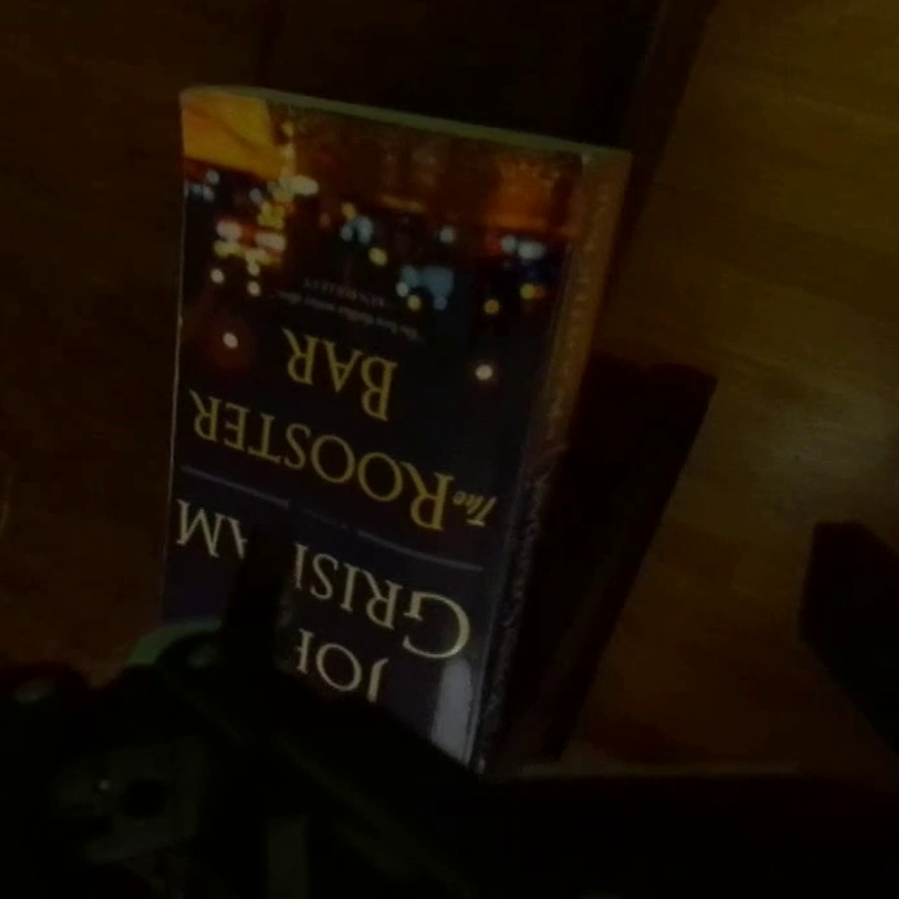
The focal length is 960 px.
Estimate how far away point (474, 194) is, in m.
0.214
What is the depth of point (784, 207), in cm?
22.0
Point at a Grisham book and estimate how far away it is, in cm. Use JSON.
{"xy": [400, 232], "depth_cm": 22.6}
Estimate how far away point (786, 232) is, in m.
0.221
